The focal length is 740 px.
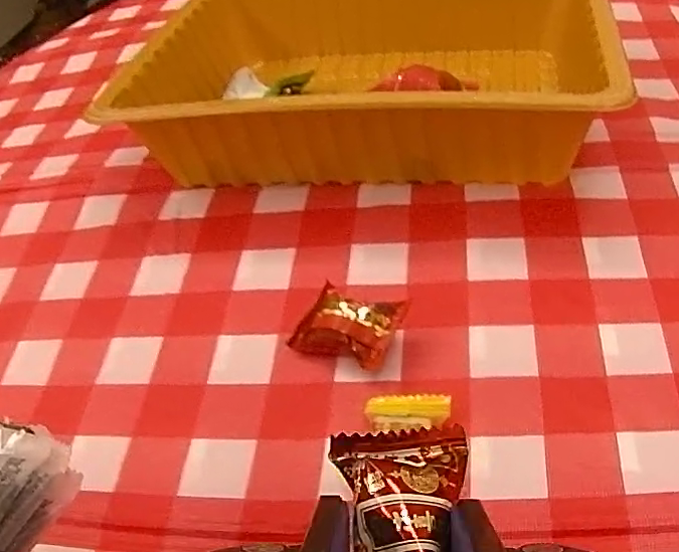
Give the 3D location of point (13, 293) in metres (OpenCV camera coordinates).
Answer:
(-0.178, 0.007, 0.384)

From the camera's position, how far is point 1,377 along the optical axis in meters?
0.338

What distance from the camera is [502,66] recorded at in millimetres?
477

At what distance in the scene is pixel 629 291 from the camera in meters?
0.315

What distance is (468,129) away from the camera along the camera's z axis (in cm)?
34.8

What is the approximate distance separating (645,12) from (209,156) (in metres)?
0.351

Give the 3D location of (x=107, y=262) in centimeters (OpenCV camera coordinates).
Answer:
(-12.4, -0.8, 38.8)

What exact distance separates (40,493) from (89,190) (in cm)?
28.3

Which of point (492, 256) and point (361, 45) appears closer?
point (492, 256)

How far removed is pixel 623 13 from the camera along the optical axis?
518 mm

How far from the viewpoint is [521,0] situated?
18.64 inches

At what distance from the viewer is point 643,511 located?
237mm

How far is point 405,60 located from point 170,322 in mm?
262

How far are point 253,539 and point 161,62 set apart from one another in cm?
29.5

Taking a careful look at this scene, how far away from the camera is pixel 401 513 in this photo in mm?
137

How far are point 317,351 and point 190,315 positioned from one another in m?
0.070

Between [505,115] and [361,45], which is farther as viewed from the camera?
[361,45]

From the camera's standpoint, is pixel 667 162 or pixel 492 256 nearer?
pixel 492 256

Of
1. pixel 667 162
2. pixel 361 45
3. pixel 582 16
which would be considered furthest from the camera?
pixel 361 45

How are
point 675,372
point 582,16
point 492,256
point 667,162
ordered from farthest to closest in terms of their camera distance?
1. point 582,16
2. point 667,162
3. point 492,256
4. point 675,372

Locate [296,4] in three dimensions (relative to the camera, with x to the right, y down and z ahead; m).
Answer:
(-0.033, -0.193, 0.509)

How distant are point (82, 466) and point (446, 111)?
0.733ft

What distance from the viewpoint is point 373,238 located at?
366 mm
